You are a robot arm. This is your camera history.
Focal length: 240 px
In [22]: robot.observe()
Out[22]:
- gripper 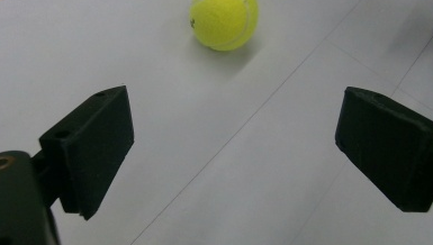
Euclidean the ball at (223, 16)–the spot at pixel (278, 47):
8.7 centimeters.
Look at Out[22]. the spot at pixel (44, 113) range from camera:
21.6 centimeters.
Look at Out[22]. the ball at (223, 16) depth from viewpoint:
20.8 centimeters.
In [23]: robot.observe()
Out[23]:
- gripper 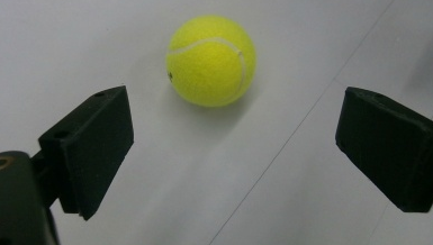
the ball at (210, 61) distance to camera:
15.0 centimeters.
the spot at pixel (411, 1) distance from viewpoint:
28.0 centimeters.
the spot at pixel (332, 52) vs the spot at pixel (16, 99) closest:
The spot at pixel (16, 99).
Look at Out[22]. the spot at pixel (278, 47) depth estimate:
26.7 centimeters.
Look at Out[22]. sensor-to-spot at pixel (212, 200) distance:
19.7 centimeters.
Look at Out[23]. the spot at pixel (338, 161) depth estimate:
20.1 centimeters.
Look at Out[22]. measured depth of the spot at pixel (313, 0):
30.3 centimeters.
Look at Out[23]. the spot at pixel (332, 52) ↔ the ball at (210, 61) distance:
15.3 centimeters.
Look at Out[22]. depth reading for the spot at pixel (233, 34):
21.8 centimeters.
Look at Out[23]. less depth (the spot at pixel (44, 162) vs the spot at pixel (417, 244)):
The spot at pixel (44, 162).
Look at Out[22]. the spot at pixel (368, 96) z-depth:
8.3 centimeters.
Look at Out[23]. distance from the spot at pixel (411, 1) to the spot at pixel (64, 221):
40.7 centimeters.
